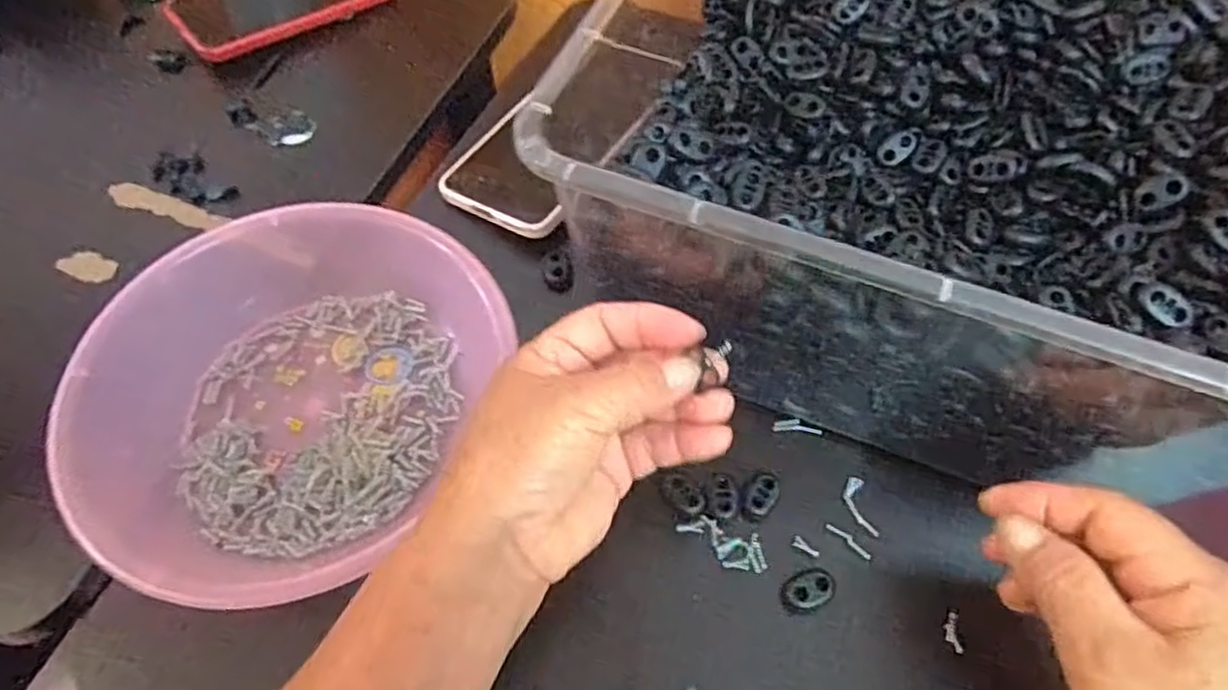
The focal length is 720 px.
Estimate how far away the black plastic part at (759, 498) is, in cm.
32.5
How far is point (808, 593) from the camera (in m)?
0.30
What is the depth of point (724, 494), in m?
0.32
